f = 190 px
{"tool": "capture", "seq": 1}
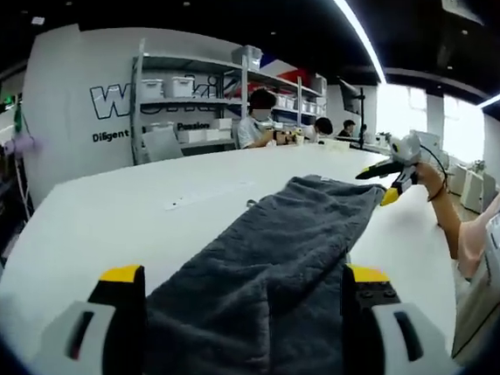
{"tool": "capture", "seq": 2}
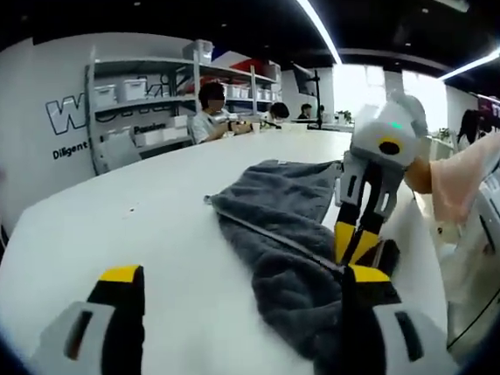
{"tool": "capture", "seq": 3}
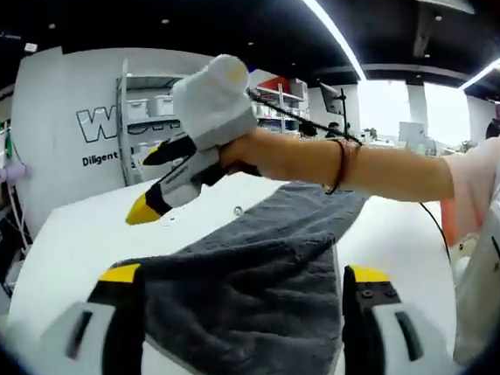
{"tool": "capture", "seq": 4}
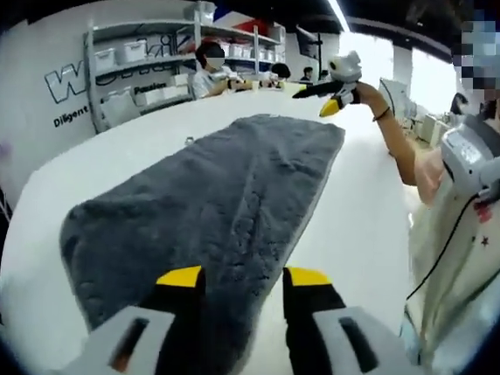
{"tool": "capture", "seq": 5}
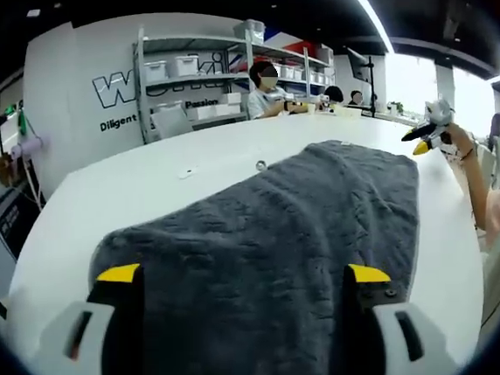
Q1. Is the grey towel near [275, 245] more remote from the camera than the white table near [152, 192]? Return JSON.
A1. {"value": false}

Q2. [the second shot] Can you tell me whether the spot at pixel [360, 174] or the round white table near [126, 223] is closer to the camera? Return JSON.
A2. {"value": "spot at pixel [360, 174]"}

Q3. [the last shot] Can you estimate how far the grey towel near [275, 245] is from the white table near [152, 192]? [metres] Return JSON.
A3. {"value_m": 0.27}

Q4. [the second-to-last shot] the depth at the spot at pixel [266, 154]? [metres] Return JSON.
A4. {"value_m": 0.35}

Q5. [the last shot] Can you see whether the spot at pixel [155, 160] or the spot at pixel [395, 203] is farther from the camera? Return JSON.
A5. {"value": "spot at pixel [155, 160]"}

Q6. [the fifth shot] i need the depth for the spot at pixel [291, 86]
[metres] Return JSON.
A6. {"value_m": 3.66}

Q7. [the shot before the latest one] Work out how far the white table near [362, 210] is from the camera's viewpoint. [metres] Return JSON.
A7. {"value_m": 0.23}

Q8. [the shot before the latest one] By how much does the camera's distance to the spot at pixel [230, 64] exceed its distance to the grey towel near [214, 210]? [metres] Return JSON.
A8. {"value_m": 2.82}

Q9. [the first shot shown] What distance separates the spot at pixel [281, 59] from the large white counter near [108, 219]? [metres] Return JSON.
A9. {"value_m": 4.49}

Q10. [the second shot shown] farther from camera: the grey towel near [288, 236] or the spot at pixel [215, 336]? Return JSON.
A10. {"value": "grey towel near [288, 236]"}

